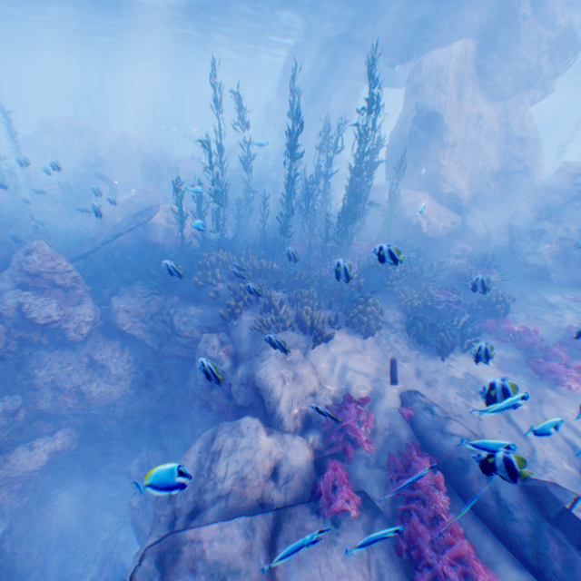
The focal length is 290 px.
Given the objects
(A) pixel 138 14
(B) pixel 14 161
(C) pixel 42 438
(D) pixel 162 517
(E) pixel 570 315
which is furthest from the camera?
(B) pixel 14 161

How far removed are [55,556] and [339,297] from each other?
1498 centimetres

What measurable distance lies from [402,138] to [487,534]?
788 inches

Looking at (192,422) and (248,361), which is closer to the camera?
(248,361)

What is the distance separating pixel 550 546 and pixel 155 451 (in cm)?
1255

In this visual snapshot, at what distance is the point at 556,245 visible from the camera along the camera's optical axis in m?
13.5

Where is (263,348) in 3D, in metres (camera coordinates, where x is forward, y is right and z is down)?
(9.05, -0.83, 1.80)

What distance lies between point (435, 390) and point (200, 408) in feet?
26.5

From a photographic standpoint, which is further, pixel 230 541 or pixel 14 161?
pixel 14 161

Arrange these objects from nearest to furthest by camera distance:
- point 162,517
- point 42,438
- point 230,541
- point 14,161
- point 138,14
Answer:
point 230,541
point 162,517
point 42,438
point 138,14
point 14,161

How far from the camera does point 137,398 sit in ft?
37.3

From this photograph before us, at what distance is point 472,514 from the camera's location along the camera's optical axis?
18.7ft

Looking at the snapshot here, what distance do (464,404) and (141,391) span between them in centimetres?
1122

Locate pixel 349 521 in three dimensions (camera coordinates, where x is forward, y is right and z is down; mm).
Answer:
(5387, 1103, 4284)

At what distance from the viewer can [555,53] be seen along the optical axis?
16.0 metres

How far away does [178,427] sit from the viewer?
12.5 meters

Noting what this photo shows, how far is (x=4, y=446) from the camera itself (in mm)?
9492

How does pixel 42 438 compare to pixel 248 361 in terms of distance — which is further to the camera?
pixel 42 438

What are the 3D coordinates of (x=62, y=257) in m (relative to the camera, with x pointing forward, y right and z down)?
(10.48, -8.24, -1.20)

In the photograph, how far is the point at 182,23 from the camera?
915 inches

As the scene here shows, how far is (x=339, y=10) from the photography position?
60.6 ft

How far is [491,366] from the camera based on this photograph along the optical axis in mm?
9516

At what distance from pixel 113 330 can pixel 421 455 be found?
10.9 metres
